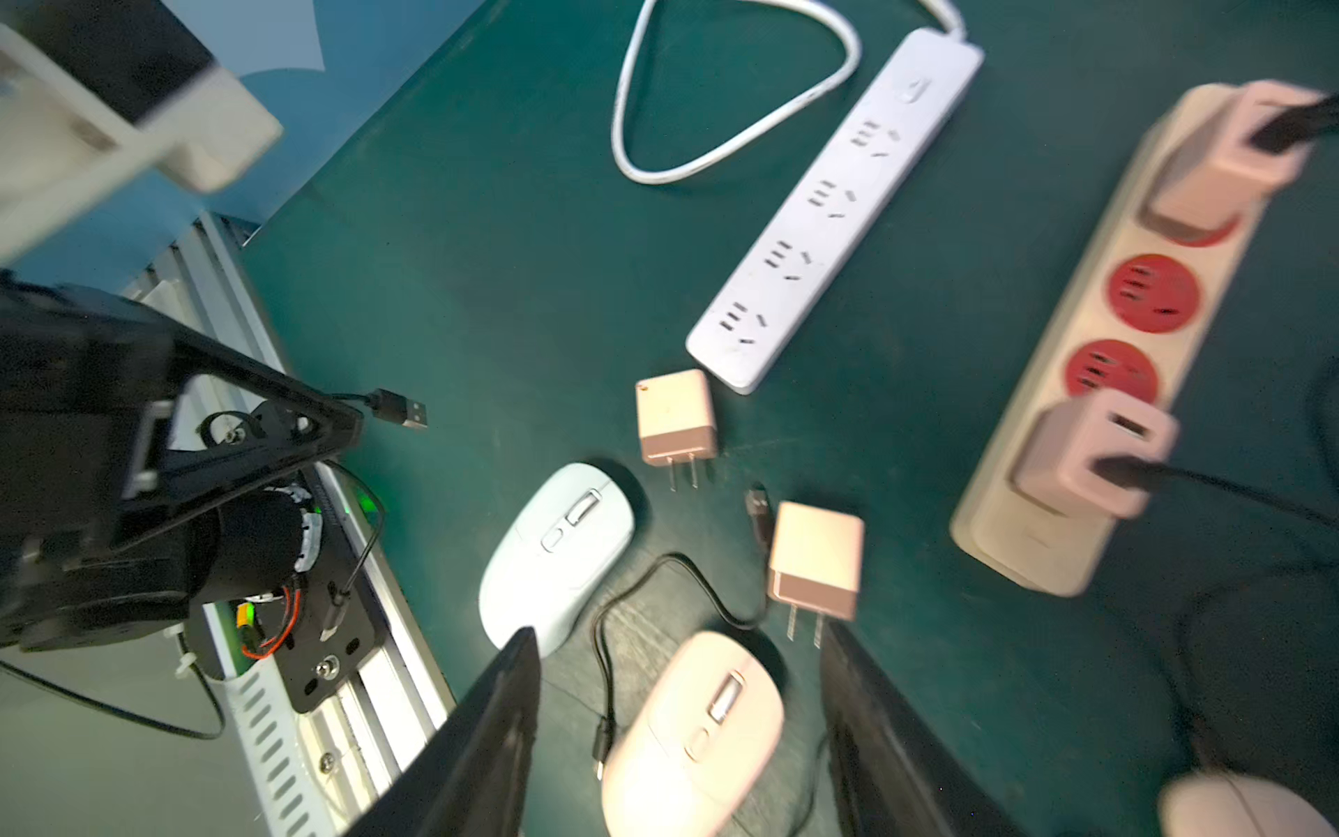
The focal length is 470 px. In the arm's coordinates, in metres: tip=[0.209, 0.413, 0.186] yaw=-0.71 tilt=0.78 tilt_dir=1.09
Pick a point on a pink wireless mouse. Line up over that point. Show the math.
Pink wireless mouse: pixel (690, 757)
Spot straight below the gripper: (740, 592)
Error right in the picture ≈ -0.023 m
Error up in the picture ≈ -0.064 m
Picture right, in the arm's axes = (cos(yaw), sin(yaw)) = (cos(-0.71), sin(-0.71)) = (0.758, -0.652)
Picture up, in the arm's axes = (-sin(yaw), cos(yaw)) = (0.652, 0.758)
Move = error right × picture right + error up × picture up = -0.023 × (0.758, -0.652) + (-0.064) × (0.652, 0.758) = (-0.059, -0.034) m
Goal = tip + move = (0.209, 0.413) + (-0.059, -0.034) = (0.150, 0.379) m
Length of the move = √((-0.059)² + (-0.034)²) = 0.068 m
Already lined up (within 0.02 m)? 0.068 ≥ 0.02, so no
